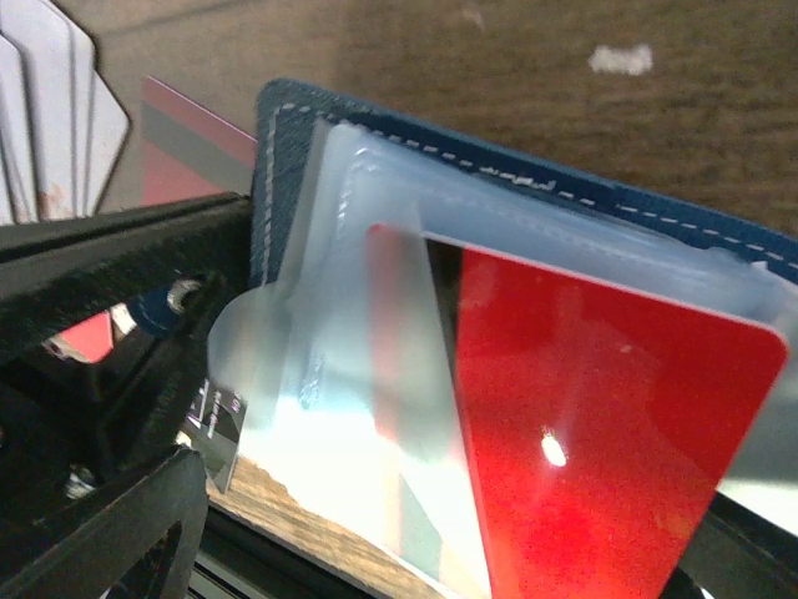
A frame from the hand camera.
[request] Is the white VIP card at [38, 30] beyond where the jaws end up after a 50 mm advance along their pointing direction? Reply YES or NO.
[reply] YES.
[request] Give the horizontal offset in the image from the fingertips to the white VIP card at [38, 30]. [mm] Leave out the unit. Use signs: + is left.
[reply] +111
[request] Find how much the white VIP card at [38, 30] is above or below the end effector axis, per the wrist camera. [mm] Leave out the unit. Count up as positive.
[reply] +83
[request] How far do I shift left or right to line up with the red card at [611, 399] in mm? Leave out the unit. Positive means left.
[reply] -27
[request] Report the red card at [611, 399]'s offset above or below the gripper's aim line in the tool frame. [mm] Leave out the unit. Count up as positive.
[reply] +32
